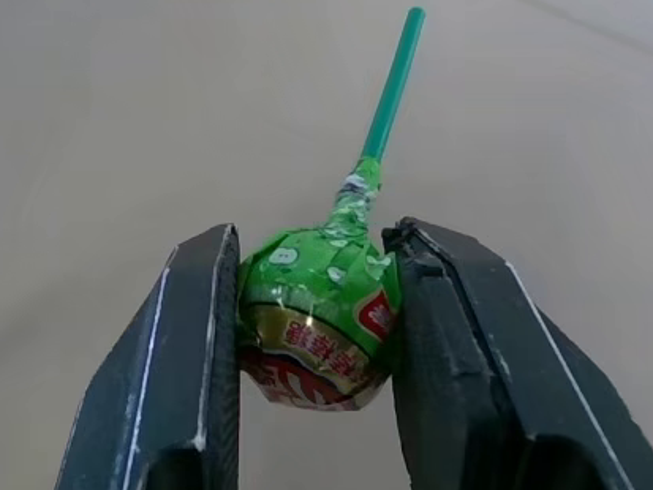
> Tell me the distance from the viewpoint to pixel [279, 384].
8.3 cm
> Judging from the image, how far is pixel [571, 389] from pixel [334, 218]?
4.2 cm
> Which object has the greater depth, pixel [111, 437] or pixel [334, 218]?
pixel [334, 218]
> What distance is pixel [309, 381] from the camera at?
8.1 cm
